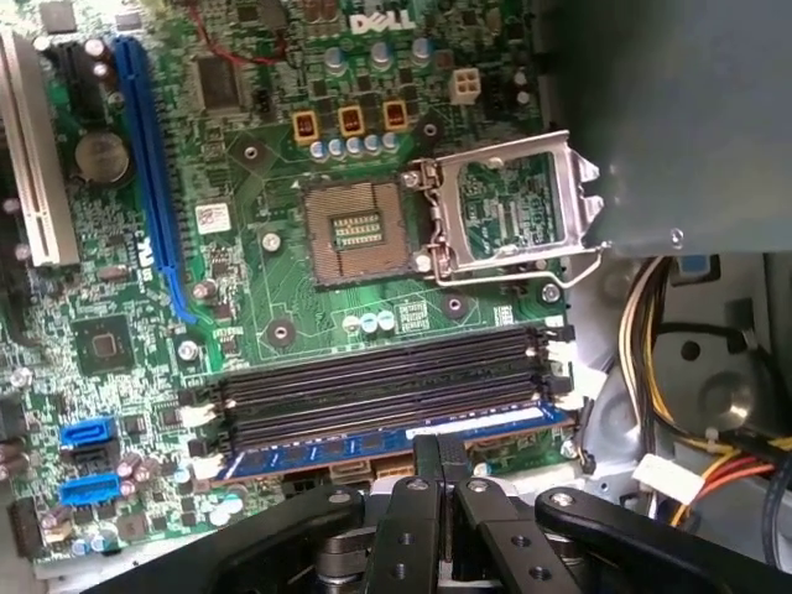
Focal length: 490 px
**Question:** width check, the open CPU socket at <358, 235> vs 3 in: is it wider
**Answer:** No.

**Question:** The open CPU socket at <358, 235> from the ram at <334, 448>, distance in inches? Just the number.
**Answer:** 3.4

